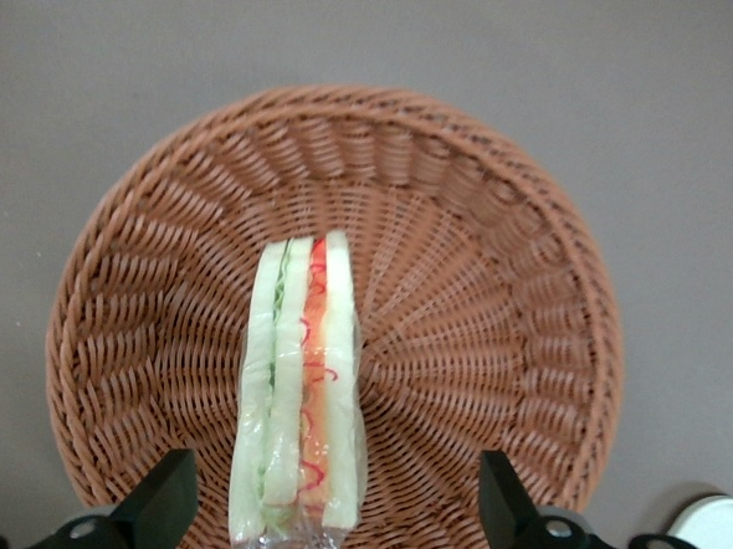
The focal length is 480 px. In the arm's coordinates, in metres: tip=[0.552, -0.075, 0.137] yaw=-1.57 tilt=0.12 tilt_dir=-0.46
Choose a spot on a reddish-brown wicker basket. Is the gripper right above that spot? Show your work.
Reddish-brown wicker basket: pixel (498, 286)
Where the gripper would land: (342, 430)
Offset right in the picture ≈ 0.092 m
Offset up in the picture ≈ 0.054 m
Picture right, in the arm's axes = (cos(yaw), sin(yaw)) = (cos(-1.57), sin(-1.57)) = (0.001, -1.000)
Picture up, in the arm's axes = (-sin(yaw), cos(yaw)) = (1.000, 0.001)
Move = offset right · picture right + offset up · picture up = 0.092 · (0.001, -1.000) + 0.054 · (1.000, 0.001) = (0.054, -0.092) m
Goal = tip + move = (0.552, -0.075) + (0.054, -0.092) = (0.606, -0.167) m
Distance to move = √(0.054² + (-0.092)²) = 0.107 m
Lined up (within 0.02 m)? 0.107 ≥ 0.02, so no
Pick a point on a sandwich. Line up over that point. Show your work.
Sandwich: pixel (297, 386)
Where the gripper would land: (342, 430)
Offset right in the picture ≈ -0.018 m
Offset up in the picture ≈ 0.017 m
Picture right, in the arm's axes = (cos(yaw), sin(yaw)) = (cos(-1.57), sin(-1.57)) = (0.001, -1.000)
Picture up, in the arm's axes = (-sin(yaw), cos(yaw)) = (1.000, 0.001)
Move = offset right · picture right + offset up · picture up = -0.018 · (0.001, -1.000) + 0.017 · (1.000, 0.001) = (0.017, 0.018) m
Goal = tip + move = (0.552, -0.075) + (0.017, 0.018) = (0.569, -0.057) m
Distance to move = √(0.017² + 0.018²) = 0.025 m
Lined up before the move (within 0.02 m)? 0.025 ≥ 0.02, so no
